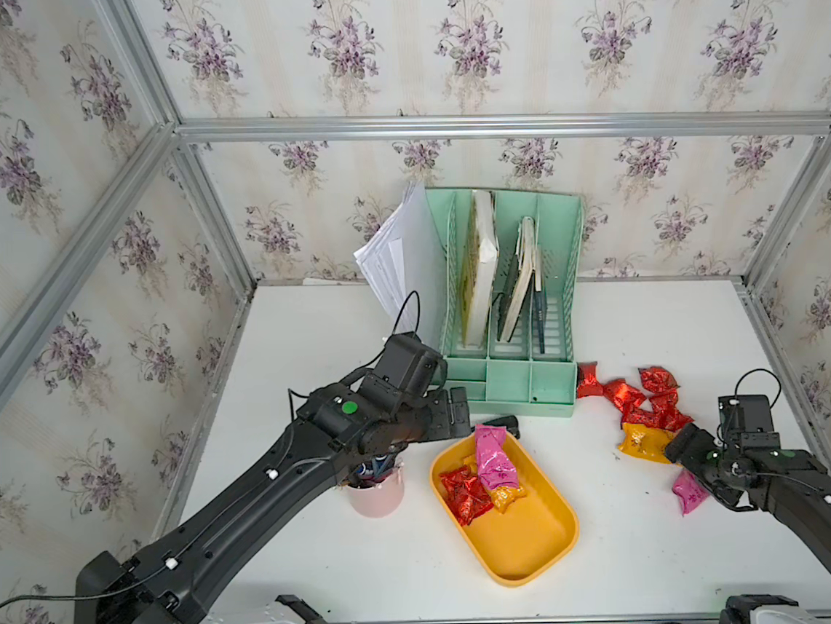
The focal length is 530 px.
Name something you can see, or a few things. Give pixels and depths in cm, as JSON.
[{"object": "dark notebooks in organizer", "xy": [523, 278], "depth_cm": 97.8}, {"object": "white book in organizer", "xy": [482, 246], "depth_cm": 90.9}, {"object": "pink metal pen cup", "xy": [376, 497], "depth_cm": 88.3}]
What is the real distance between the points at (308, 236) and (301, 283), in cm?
12.7
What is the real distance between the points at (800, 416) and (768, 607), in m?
0.50
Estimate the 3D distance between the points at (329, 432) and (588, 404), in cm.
61.3
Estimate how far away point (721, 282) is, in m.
1.26
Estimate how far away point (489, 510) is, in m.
0.87
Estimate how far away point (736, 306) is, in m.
1.21
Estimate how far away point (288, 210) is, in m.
1.13
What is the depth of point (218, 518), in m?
0.44
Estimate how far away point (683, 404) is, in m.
1.01
